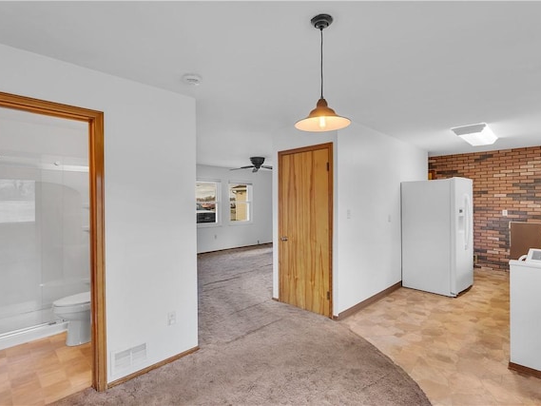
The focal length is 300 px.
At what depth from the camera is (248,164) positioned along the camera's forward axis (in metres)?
7.82

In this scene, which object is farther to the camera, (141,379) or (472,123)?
(472,123)

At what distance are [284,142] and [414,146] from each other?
262cm

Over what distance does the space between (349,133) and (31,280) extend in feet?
13.7

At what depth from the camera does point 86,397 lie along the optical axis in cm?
218

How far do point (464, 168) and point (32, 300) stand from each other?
24.2ft

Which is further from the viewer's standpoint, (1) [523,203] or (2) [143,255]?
(1) [523,203]

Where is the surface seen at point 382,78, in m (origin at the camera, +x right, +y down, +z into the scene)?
(0.89, -0.99, 2.37)

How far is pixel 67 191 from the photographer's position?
13.0 feet

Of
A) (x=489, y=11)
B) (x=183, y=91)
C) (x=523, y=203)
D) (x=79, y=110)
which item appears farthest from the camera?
(x=523, y=203)

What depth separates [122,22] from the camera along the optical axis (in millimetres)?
1624

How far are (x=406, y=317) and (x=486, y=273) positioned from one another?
10.2 feet

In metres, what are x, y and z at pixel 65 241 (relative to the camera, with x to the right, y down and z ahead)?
(-2.61, 0.50, 3.93)

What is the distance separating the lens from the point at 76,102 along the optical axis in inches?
85.6

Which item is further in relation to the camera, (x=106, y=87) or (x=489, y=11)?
(x=106, y=87)

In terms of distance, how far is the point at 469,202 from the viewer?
4631mm

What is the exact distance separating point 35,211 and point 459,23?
15.0 feet

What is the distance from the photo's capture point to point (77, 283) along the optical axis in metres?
3.96

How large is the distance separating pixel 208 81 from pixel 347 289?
278 centimetres

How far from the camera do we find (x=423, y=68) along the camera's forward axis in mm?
2204

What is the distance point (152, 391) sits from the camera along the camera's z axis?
7.34 ft

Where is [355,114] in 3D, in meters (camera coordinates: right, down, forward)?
(0.95, -0.99, 3.37)

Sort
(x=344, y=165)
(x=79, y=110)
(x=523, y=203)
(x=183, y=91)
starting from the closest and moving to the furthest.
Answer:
(x=79, y=110)
(x=183, y=91)
(x=344, y=165)
(x=523, y=203)
